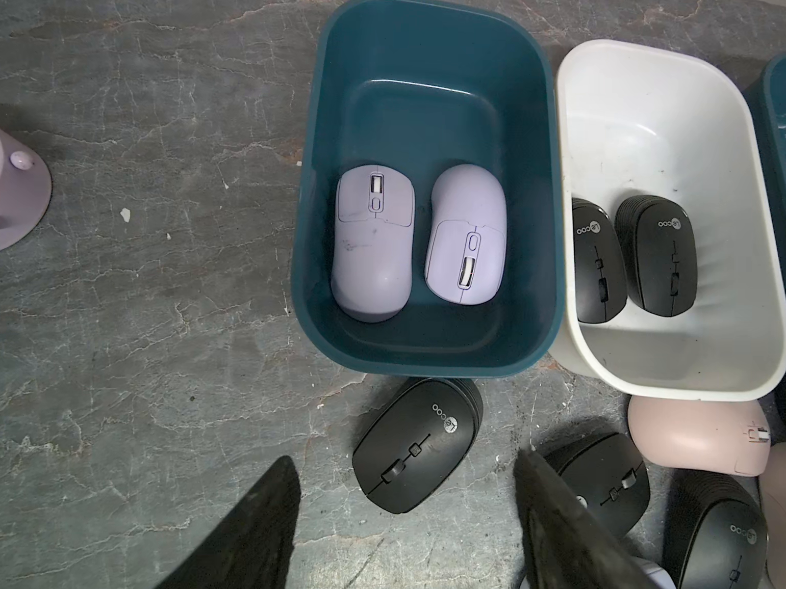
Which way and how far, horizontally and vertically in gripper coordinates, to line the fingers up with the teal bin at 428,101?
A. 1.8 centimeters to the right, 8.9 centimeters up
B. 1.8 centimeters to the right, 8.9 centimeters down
A
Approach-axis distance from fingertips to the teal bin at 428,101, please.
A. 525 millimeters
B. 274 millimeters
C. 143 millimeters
B
